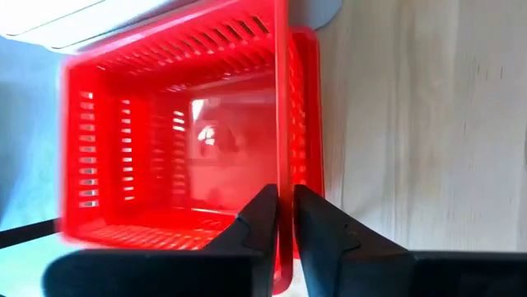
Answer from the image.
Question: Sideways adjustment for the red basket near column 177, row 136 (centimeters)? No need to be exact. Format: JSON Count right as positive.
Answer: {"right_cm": -10}

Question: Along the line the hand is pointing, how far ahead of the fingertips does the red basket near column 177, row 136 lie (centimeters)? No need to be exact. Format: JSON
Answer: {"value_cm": 17}

